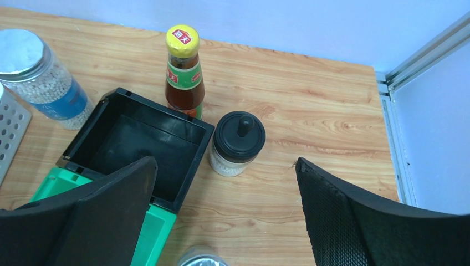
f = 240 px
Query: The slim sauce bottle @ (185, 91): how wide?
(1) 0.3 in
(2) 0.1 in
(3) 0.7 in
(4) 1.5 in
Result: 4
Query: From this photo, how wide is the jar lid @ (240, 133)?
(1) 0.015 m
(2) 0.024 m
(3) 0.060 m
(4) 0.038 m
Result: 3
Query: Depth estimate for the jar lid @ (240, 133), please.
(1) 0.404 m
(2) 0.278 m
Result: 2
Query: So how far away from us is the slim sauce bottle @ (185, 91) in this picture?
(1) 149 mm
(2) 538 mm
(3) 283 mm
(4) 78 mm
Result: 3
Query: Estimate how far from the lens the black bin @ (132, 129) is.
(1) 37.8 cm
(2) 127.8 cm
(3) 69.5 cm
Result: 1
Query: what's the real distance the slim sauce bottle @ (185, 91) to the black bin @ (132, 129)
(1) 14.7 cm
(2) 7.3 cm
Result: 1
